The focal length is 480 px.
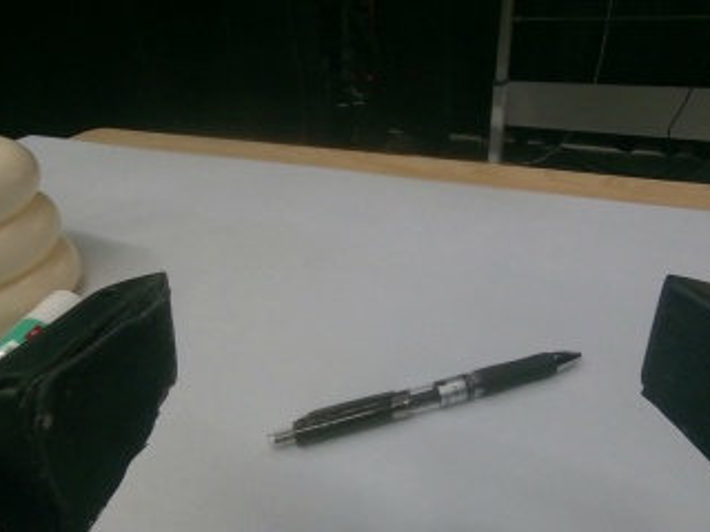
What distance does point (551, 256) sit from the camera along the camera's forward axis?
1.017ft

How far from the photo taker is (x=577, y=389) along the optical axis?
0.722ft

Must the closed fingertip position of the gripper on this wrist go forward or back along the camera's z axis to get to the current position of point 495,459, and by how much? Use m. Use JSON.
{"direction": "forward", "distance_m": 0.082}

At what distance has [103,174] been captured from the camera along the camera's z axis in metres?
0.49

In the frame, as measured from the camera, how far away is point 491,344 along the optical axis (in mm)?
249

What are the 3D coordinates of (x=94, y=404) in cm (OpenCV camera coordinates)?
(-3.5, 1.8, 6.4)

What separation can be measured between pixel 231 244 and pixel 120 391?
0.29 metres

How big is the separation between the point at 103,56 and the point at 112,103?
13.6cm

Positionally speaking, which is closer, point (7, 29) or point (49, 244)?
point (49, 244)

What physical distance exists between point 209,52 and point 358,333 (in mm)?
1493

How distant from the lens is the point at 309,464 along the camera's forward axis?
0.20 metres

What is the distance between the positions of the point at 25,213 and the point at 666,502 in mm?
335

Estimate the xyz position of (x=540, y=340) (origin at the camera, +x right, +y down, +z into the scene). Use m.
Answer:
(0.096, 0.038, 0.248)

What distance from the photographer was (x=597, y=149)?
1.94m

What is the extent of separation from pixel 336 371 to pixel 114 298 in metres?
0.17

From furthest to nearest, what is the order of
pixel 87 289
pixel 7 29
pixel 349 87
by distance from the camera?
pixel 349 87 → pixel 7 29 → pixel 87 289

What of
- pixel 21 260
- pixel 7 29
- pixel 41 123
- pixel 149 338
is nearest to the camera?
pixel 149 338

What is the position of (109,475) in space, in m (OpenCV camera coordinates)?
(-0.035, 0.030, 0.068)

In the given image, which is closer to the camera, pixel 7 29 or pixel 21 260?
pixel 21 260

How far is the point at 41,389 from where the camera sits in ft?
0.18

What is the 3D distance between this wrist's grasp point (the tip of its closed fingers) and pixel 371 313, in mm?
165

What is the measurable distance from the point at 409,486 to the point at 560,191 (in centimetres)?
32.6

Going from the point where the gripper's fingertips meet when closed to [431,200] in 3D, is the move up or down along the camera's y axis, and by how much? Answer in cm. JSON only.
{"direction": "up", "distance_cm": 5.9}

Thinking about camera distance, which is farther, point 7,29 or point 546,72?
point 546,72

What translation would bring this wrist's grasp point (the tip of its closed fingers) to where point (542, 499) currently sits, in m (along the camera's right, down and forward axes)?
(0.060, 0.081, 0.067)

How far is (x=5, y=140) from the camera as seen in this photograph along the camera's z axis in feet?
0.90

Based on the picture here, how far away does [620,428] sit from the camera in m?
0.20
